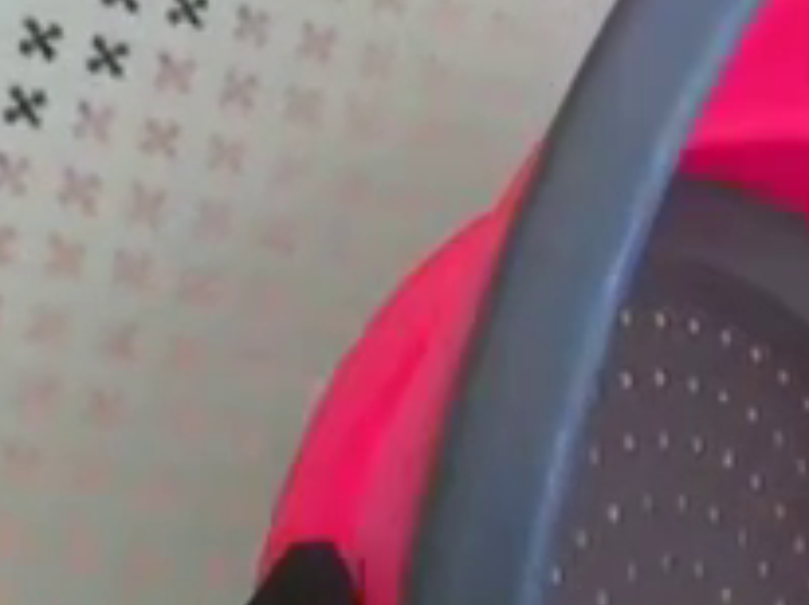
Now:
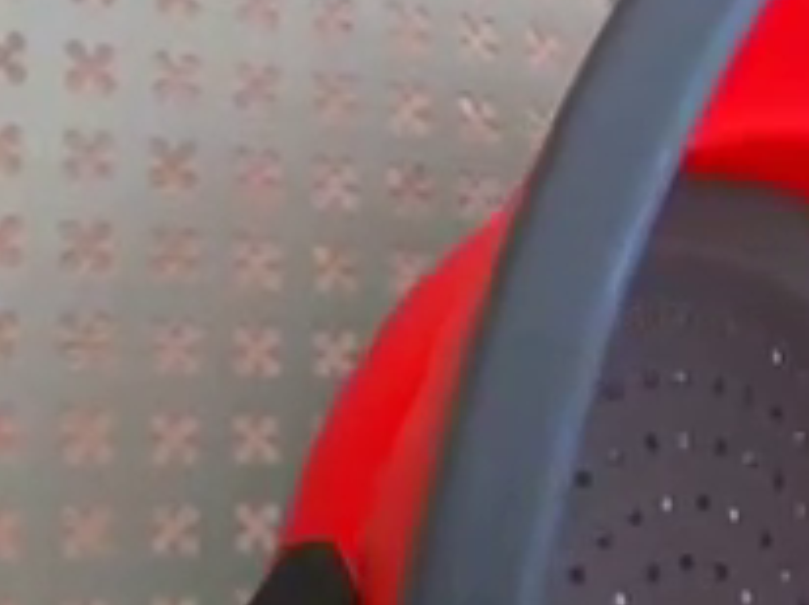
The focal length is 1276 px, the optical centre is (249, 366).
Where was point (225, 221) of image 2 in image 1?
[321, 243]
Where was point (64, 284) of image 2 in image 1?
[180, 271]
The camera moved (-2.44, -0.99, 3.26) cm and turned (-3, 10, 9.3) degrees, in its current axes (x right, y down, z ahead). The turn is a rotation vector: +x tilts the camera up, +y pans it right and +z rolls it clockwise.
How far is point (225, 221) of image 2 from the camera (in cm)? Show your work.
In image 1: (321, 243)
Lens distortion: small
Without the rotation = (321, 243) rotated by (3, -10, -9.3) degrees = (71, 182)
Disparity in x = 71 - 225 = -154 px
Pixels from centre = 71 - 249 = -178 px
Depth = (focal length × move right - pixels from centre × move ahead) / disparity = (1276 × (-2.44) - (-178) × 3.26) / (-154) = (-3113.44 - (-580.28)) / (-154) = -2533.16 / (-154) = 16.4 cm
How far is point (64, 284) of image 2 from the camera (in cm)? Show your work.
In image 1: (180, 271)
Lens distortion: small
Without the rotation = (180, 271) rotated by (3, -10, -9.3) degrees = (-68, 232)
Disparity in x = -68 - 64 = -132 px
Pixels from centre = -68 - 249 = -317 px
Depth = (focal length × move right - pixels from centre × move ahead) / disparity = (1276 × (-2.44) - (-317) × 3.26) / (-132) = (-3113.44 - (-1033.42)) / (-132) = -2080.02 / (-132) = 15.8 cm
